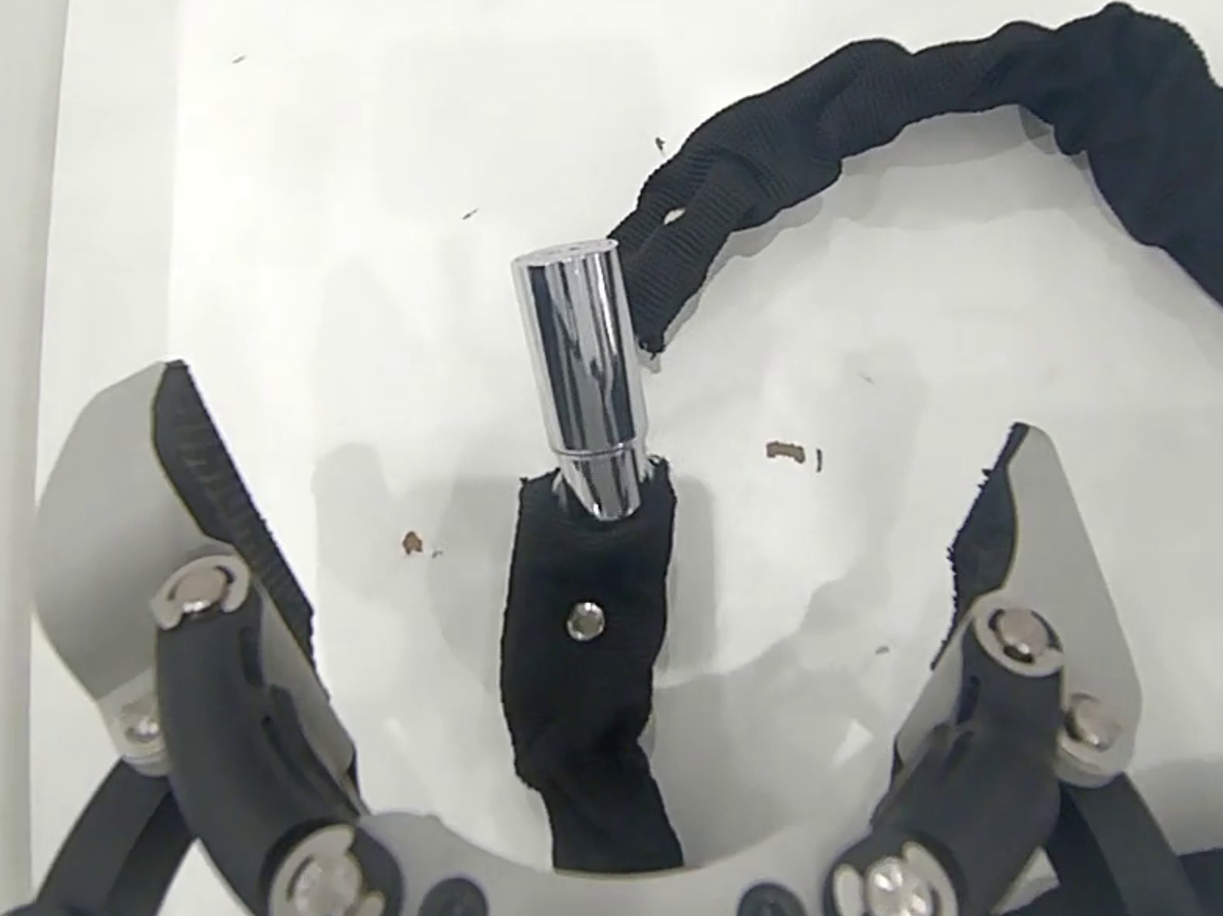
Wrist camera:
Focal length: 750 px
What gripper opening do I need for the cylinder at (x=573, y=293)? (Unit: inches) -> about 0.7 in
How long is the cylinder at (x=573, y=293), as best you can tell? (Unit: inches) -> about 1.8 in
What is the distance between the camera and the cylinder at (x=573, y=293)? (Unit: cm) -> about 12.1 cm
